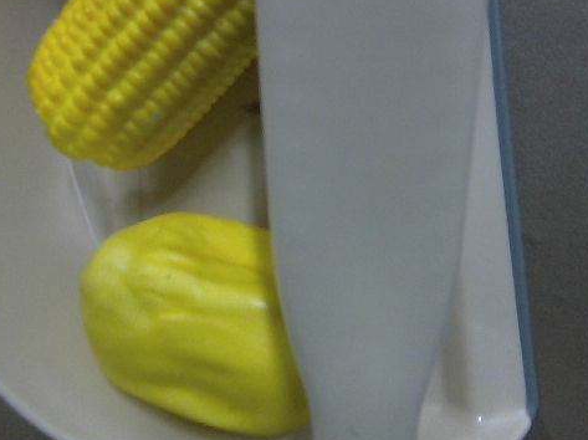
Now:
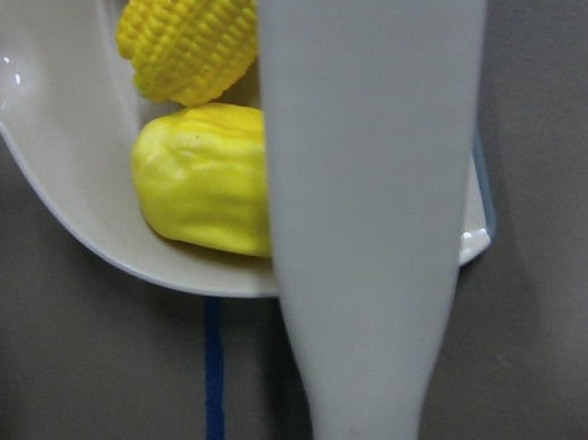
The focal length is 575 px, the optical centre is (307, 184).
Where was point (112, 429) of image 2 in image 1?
out of view
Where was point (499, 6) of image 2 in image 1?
out of view
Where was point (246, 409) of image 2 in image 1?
out of view
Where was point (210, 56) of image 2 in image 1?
moved
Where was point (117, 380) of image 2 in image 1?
out of view
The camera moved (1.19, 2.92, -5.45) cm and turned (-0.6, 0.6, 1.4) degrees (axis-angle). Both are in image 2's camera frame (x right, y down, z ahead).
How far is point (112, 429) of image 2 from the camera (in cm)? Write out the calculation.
Match in image 1: out of view, so can't triangulate
Estimated depth ≈ 28.6 cm
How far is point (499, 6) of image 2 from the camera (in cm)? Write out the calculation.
Match in image 1: out of view, so can't triangulate
Estimated depth ≈ 23.4 cm
